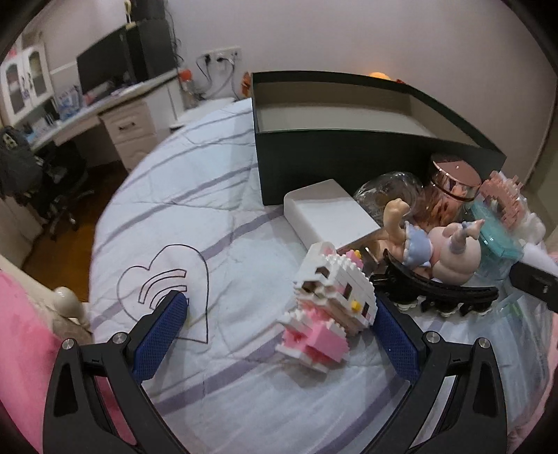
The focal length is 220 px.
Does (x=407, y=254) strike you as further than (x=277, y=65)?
No

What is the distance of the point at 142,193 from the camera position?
6.37 inches

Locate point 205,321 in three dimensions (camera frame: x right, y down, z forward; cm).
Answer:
(-3.4, 4.5, 9.6)

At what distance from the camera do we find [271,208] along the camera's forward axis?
0.145m

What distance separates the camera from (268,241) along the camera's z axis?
12.7cm

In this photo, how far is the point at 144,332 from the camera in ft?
0.219

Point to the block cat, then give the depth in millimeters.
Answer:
[330,307], 74 millimeters

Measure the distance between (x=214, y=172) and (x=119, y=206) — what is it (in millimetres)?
93

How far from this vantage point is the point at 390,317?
0.078m

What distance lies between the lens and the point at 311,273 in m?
0.078

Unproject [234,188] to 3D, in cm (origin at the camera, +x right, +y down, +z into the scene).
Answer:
(-3.0, -3.2, 15.9)

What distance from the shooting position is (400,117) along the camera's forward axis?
0.874 feet

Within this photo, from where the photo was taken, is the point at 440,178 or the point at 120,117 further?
the point at 120,117

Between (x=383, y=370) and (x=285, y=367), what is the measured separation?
4.7 centimetres

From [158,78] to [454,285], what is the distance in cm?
123.0

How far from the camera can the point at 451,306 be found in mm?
86

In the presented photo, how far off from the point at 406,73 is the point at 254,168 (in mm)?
1519

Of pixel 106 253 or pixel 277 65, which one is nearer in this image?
pixel 106 253
